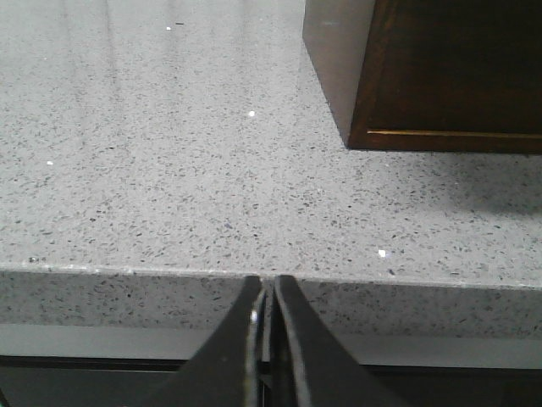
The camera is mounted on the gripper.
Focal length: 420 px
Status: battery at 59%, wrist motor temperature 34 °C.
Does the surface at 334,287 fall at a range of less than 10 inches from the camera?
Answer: Yes.
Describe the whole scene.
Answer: A pale, speckled stone-like surface fills most of the view, with its front edge running across the lower part of the photo. A brown boxy object rests on it at the upper right. A dark, blurry shape that looks like part of the gripper pokes up from the bottom, in front of the edge.
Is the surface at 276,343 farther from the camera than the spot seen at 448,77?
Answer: No.
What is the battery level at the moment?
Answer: The battery is at 59%.
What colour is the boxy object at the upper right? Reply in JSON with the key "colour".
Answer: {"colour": "brown"}
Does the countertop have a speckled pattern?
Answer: Yes, it's speckled.
